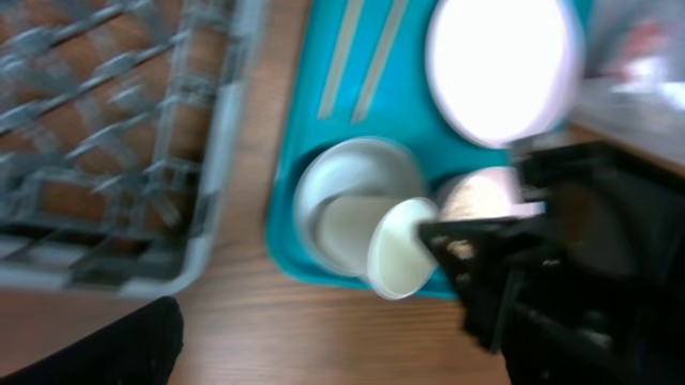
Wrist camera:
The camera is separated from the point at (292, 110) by 30.5cm.
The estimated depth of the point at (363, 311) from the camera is 36.7cm.
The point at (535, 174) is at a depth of 20.3cm.
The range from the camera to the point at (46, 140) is 25.7cm.
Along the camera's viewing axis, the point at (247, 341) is 33.3cm out.
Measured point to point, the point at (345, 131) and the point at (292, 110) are 5.5cm apart.
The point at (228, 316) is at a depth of 32.5cm.
